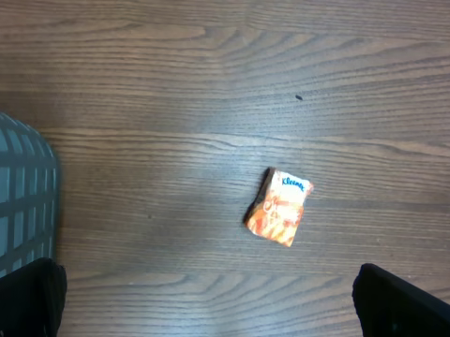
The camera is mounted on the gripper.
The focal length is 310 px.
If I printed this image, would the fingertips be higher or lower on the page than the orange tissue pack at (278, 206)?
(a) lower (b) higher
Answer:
(a) lower
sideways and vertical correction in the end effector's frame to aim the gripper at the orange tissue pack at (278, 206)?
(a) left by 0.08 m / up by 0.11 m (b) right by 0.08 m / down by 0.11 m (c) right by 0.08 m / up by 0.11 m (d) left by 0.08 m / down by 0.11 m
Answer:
(b) right by 0.08 m / down by 0.11 m
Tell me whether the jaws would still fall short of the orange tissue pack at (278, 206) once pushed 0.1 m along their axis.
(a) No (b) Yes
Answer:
(b) Yes
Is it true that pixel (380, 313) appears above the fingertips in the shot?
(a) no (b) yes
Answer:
(a) no
